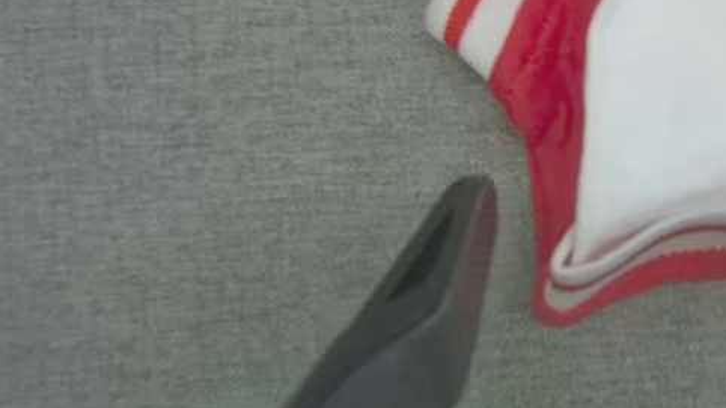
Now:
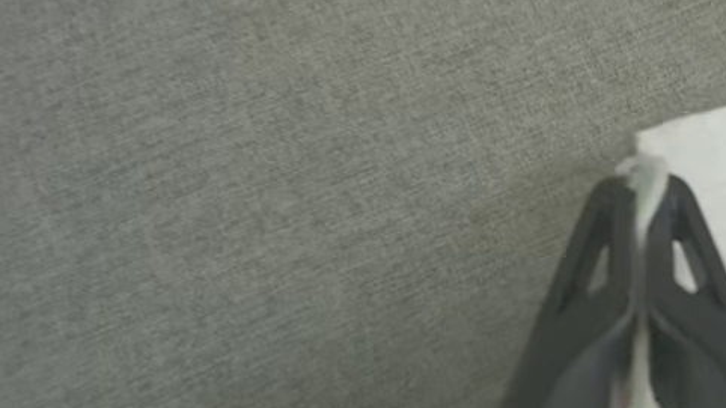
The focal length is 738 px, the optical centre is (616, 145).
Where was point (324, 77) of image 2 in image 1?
out of view
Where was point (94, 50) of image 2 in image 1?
out of view
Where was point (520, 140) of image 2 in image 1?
out of view
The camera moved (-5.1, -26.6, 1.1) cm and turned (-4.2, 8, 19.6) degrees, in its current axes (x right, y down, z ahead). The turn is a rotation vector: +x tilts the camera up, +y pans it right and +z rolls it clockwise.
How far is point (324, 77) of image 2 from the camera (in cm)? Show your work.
Same point in image 1: out of view, so can't triangulate
Depth ≈ 16.4 cm
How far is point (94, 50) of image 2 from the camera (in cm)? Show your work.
Same point in image 1: out of view, so can't triangulate
Depth ≈ 16.0 cm
